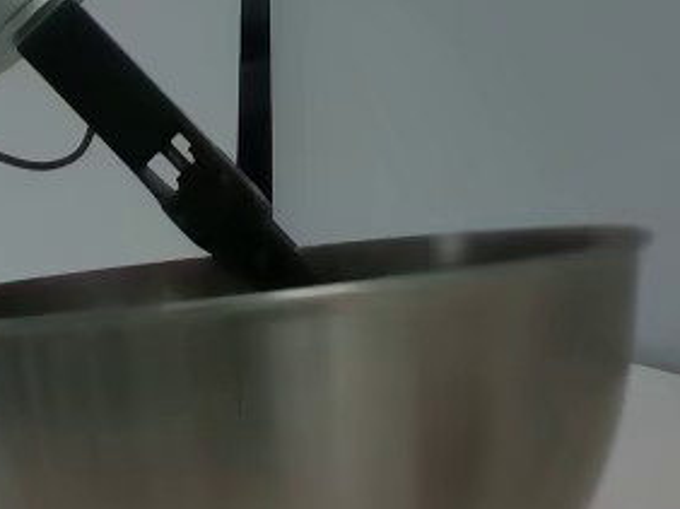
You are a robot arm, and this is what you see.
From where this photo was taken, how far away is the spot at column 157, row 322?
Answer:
The spot at column 157, row 322 has a depth from the camera of 30 cm.
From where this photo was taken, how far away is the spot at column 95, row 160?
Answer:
The spot at column 95, row 160 has a depth from the camera of 93 cm.
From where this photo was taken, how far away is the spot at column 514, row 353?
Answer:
The spot at column 514, row 353 has a depth from the camera of 32 cm.
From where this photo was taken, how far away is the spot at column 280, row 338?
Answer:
The spot at column 280, row 338 has a depth from the camera of 30 cm.
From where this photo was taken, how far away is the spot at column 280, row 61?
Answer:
The spot at column 280, row 61 has a depth from the camera of 95 cm.
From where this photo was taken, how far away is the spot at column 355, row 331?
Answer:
The spot at column 355, row 331 has a depth from the camera of 30 cm.
